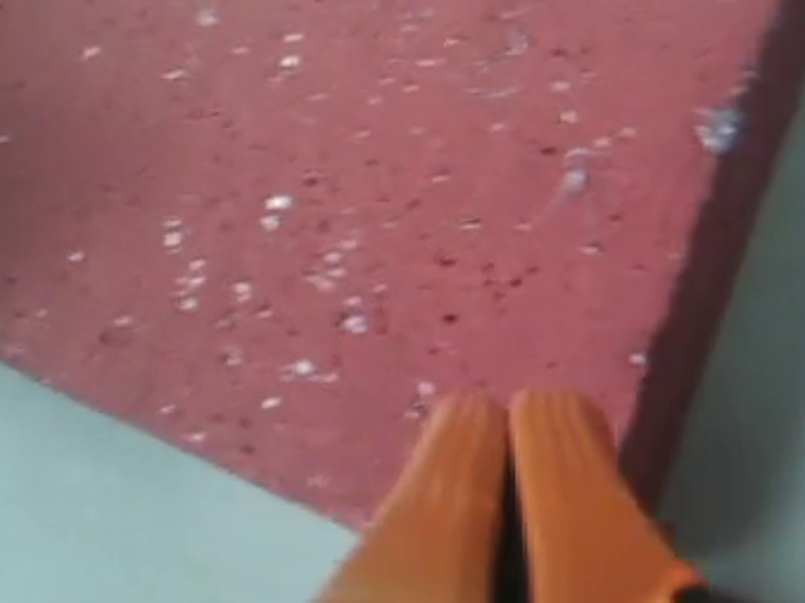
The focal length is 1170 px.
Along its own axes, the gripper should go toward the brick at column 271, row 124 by 4.6 cm left and 0.2 cm up.
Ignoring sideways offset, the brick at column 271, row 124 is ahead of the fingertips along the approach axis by 11.2 cm.
